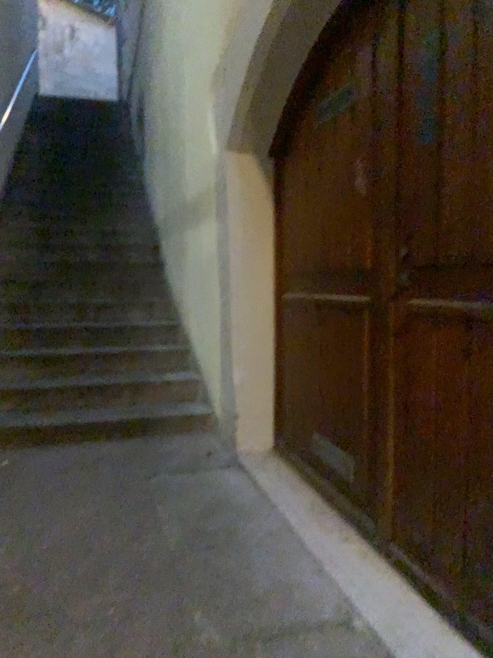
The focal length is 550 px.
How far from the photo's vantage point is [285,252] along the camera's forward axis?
3.11 m

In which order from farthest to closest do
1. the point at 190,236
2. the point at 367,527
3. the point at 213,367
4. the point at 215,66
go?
the point at 190,236, the point at 213,367, the point at 215,66, the point at 367,527

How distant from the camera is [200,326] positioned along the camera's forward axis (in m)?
3.87

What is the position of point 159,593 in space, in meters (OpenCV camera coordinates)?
(-0.27, 0.86, 1.75)

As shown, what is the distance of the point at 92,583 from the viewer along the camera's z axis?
5.97 ft

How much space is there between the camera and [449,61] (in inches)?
64.3

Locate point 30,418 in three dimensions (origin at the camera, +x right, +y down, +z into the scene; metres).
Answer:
(-1.31, 0.59, 3.37)

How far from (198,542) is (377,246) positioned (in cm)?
129

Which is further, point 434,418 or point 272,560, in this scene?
point 272,560

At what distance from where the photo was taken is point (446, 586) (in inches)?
67.1

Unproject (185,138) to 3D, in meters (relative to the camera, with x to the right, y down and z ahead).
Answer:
(-0.46, -1.39, 4.20)

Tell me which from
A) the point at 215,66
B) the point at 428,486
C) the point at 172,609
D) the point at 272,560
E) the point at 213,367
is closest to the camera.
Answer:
the point at 172,609

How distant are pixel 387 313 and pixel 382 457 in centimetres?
54

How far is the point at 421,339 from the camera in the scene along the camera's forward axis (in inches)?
71.3

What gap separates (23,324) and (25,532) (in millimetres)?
2396

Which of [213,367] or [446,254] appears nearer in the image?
[446,254]

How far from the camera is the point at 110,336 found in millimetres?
4277

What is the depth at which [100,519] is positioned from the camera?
2271mm

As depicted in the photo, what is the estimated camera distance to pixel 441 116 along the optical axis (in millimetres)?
1671

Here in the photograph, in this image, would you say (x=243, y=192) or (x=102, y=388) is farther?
(x=102, y=388)

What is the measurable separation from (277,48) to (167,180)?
8.63 ft

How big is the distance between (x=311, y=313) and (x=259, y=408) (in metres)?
0.70

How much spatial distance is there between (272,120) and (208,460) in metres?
1.82
